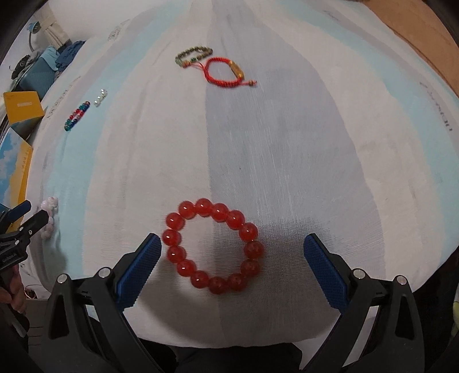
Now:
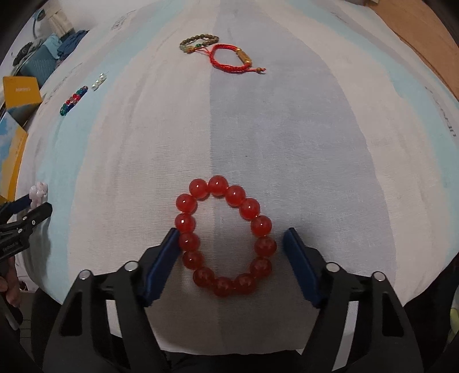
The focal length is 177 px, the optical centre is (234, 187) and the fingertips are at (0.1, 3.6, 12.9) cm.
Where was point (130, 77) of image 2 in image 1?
[130, 93]
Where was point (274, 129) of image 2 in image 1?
[265, 141]
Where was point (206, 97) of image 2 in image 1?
[202, 114]
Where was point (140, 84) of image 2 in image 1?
[140, 101]
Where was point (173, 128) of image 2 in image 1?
[173, 145]
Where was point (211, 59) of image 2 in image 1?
[206, 74]
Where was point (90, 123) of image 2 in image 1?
[95, 140]
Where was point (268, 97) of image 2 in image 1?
[260, 110]
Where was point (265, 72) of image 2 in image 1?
[256, 85]
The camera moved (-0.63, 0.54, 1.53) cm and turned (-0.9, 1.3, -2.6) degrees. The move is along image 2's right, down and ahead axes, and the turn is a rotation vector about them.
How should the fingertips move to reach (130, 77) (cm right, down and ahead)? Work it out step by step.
Same point in image 1: (130, 93)
Lens distortion: too large to triangulate
Depth ≈ 18.2 cm
Right of the camera ≈ -14.7 cm
Down from the camera ≈ -15.5 cm
From the fingertips = (right, down, depth) − fingertips = (-14.7, -15.5, 18.2) − (0.1, 3.6, 12.9) = (-14.8, -19.1, 5.3) cm
Between the fingers? no
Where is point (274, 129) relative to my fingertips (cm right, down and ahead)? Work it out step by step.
Same point in image 1: (265, 141)
Lens distortion: small
Corrected for the turn = (265, 141) rotated by (0.9, -1.3, 2.6) degrees = (263, 140)
Shift in x = 263 − 274 = -11 px
Pixels from centre = 263 − 234 = 29 px
Depth = (focal length × move right − pixels from centre × move ahead) ÷ shift = (177 × (-0.63) − 29 × 1.53) ÷ (-11) = (-111.51 − 44.37) ÷ (-11) = -155.88 ÷ (-11) = 14.2 cm
Right of the camera ≈ 3.4 cm
Down from the camera ≈ -4.9 cm
From the fingertips = (right, down, depth) − fingertips = (3.4, -4.9, 14.2) − (0.1, 3.6, 12.9) = (3.3, -8.5, 1.3) cm
Between the fingers? no
